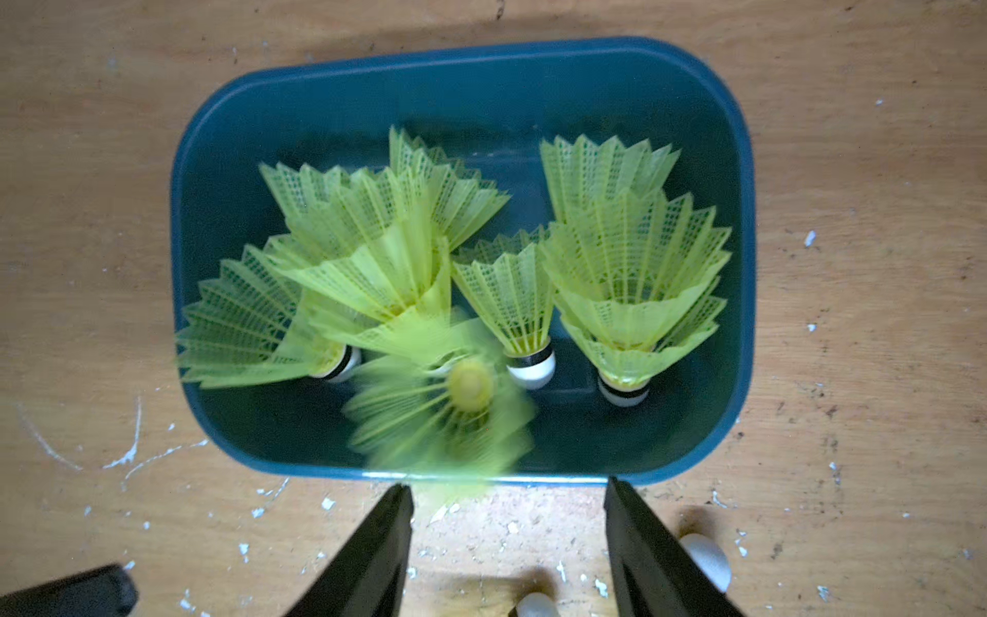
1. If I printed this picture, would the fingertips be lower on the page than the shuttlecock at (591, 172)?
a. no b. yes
b. yes
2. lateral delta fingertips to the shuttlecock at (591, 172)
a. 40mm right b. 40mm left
a. 40mm right
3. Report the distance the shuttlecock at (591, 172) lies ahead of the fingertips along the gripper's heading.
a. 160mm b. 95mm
b. 95mm
